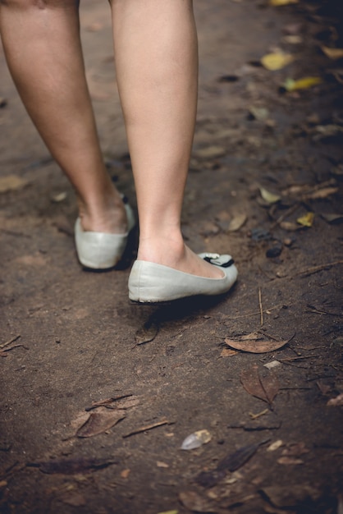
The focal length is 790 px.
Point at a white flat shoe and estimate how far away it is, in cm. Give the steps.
Location: (178, 281)
Opposite edges: (129, 286), (236, 274)
Apparent span = sqrt((236 - 129)**2 + (286 - 274)**2) = 108 px
True span ~ 17.7 cm
Depth = focal length * true span / apparent span = 790 * 17.7 / 108 = 129.5 cm
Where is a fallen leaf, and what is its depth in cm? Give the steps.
Location: (71, 465)
Opposite edges: (26, 465), (117, 462)
Apparent span = sqrt((117 - 26)**2 + (465 - 462)**2) = 91 px
True span ~ 13.1 cm
Depth = focal length * true span / apparent span = 790 * 13.1 / 91 = 113.7 cm
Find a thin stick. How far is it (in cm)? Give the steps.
Location: (148, 428)
Opposite edges: (123, 436), (172, 421)
Apparent span = sqrt((172 - 123)**2 + (436 - 421)**2) = 51 px
True span ~ 7.6 cm
Depth = focal length * true span / apparent span = 790 * 7.6 / 51 = 117.7 cm
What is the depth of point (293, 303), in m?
1.383
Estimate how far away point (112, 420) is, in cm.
120.3
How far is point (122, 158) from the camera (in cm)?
197.7
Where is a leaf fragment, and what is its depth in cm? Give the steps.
Location: (255, 345)
Opposite edges: (226, 343), (285, 344)
Apparent span = sqrt((285 - 226)**2 + (344 - 343)**2) = 59 px
True span ~ 9.8 cm
Depth = focal length * true span / apparent span = 790 * 9.8 / 59 = 131.2 cm
